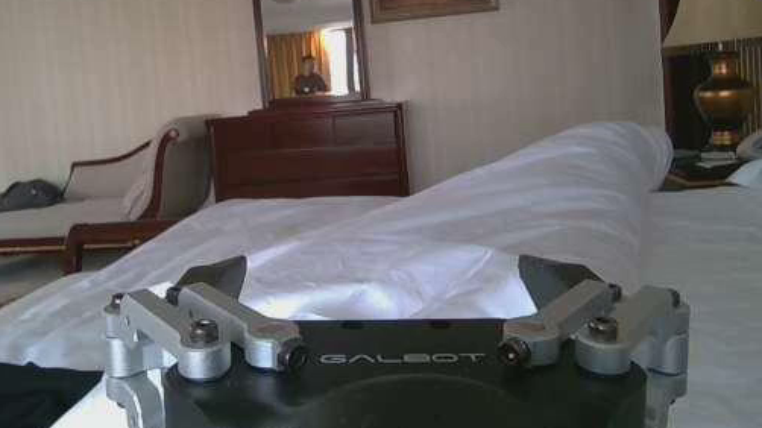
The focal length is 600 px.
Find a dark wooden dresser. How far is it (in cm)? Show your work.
Pixel: (324, 149)
Endpoints: (213, 152), (405, 148)
Apparent span = √((405 - 213)² + (152 - 148)²) = 192 px
Actual span ≈ 112.5 cm
Depth = focal length · actual span / apparent span = 600 · 112.5 / 192 = 351.6 cm
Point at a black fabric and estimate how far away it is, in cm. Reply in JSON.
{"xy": [26, 195], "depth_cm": 389.2}
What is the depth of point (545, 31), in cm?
365.7
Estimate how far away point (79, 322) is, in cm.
97.9
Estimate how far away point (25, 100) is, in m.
4.186
